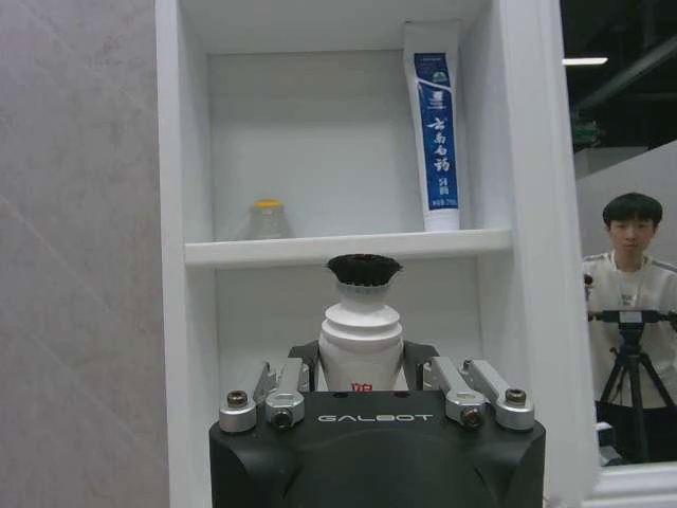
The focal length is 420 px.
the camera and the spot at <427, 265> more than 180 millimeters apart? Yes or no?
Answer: Yes
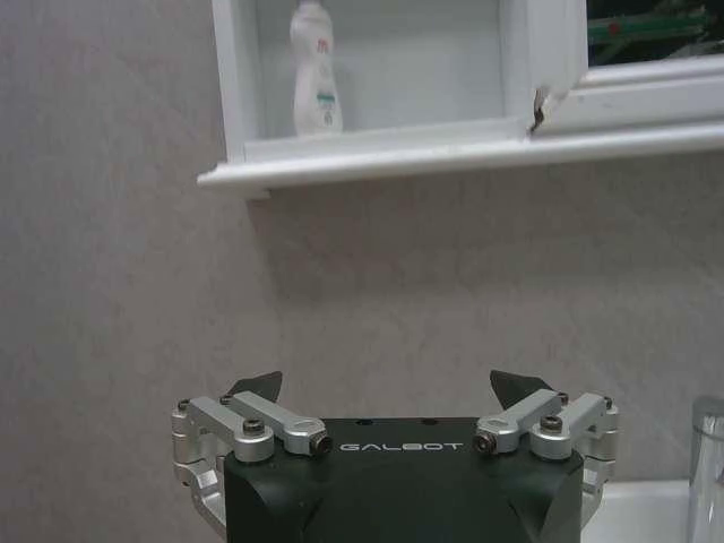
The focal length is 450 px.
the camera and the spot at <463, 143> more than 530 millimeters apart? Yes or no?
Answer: No
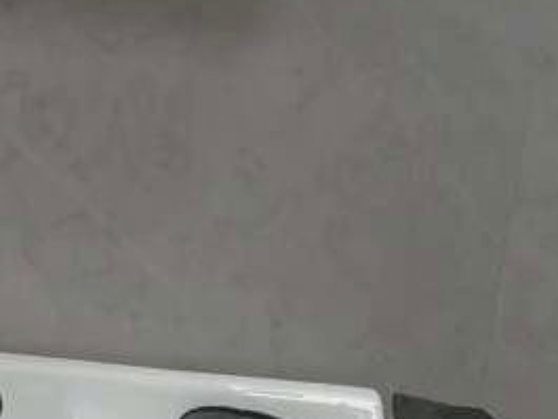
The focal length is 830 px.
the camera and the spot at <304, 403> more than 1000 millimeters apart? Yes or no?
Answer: No
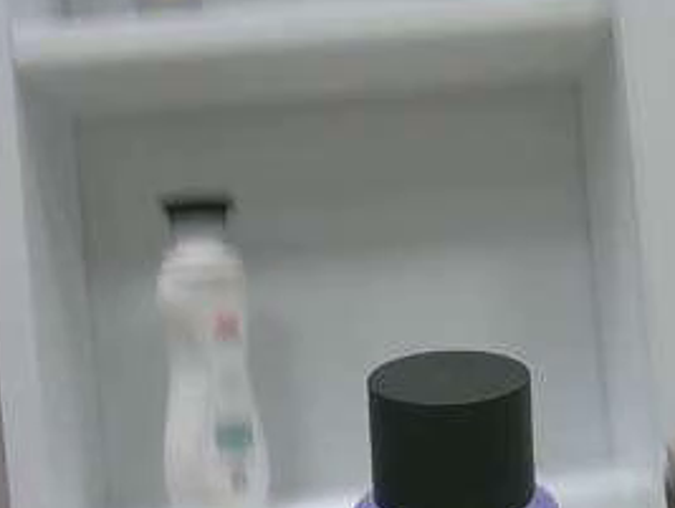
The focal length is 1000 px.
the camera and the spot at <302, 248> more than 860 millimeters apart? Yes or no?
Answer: No
